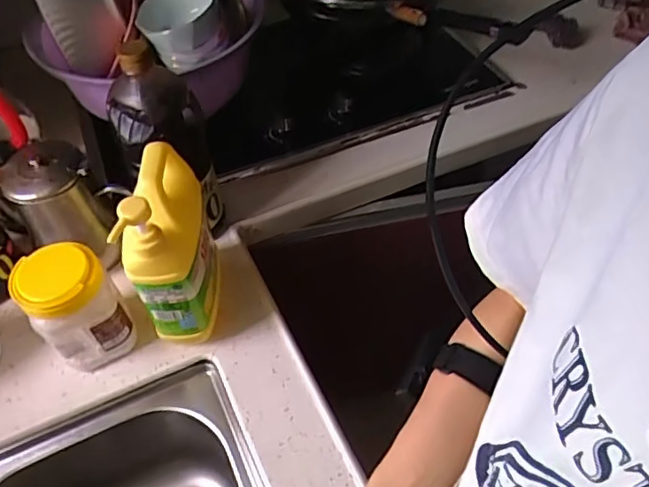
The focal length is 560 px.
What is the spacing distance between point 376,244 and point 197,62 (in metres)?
0.386

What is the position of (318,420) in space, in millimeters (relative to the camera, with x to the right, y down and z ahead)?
(-7, 201, 634)

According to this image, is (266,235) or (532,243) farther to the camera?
(266,235)

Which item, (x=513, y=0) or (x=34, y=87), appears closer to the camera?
(x=34, y=87)

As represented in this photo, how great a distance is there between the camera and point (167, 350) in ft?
2.237

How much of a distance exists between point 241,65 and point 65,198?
11.86 inches

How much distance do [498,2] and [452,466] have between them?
112.0 centimetres

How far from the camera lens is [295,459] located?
60.4 cm

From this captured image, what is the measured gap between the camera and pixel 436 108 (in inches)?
36.97

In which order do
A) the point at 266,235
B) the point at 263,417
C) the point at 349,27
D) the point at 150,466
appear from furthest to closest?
the point at 349,27 > the point at 266,235 > the point at 150,466 > the point at 263,417

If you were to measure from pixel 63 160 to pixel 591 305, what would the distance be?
62.5 centimetres

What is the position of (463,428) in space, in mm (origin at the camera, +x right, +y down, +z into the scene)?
(105, 140, 423)

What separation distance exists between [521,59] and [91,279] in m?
0.858

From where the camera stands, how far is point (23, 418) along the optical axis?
63.9 cm

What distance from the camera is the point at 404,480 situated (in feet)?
1.359

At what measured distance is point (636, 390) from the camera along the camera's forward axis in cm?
25.3

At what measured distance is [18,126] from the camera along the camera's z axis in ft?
2.275

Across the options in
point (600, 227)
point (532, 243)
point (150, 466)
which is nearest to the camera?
point (600, 227)

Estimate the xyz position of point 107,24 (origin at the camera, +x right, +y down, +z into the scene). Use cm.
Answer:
(-33.1, -33.5, 85.2)

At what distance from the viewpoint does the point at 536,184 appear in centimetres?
35.9

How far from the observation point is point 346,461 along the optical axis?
593mm

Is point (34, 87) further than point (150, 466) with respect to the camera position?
Yes

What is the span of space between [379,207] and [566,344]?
0.595 metres
